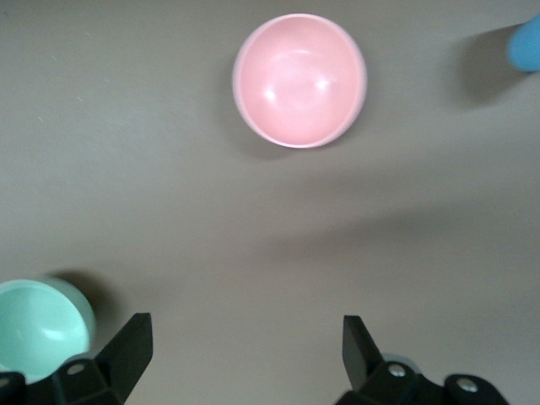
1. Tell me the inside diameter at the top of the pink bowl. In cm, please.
13
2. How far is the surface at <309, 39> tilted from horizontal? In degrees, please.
51
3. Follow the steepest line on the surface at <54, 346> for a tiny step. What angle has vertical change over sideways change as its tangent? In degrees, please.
21
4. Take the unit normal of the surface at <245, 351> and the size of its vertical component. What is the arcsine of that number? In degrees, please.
90
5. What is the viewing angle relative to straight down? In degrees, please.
11
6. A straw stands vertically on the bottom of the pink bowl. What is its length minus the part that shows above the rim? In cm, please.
4
